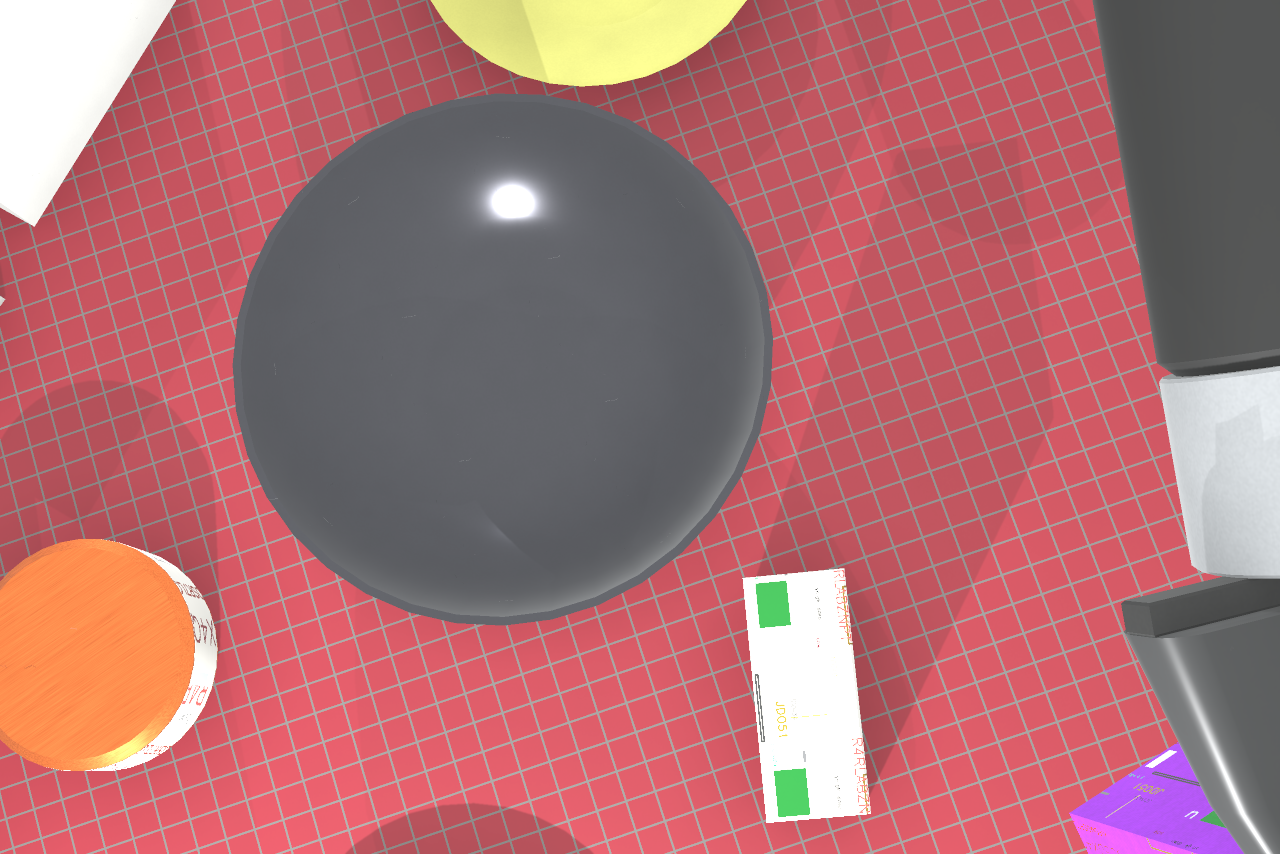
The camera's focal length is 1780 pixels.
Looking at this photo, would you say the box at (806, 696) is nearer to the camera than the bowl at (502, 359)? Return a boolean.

true

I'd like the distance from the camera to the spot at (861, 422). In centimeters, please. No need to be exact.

68

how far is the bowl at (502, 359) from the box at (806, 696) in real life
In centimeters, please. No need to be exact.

19

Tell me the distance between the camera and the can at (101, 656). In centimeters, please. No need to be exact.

65

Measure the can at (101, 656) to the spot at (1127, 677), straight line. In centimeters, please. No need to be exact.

37

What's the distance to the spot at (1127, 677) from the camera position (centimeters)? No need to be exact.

65

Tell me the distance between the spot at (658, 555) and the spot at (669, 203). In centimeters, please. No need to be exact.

13

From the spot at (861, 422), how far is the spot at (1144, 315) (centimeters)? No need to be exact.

11

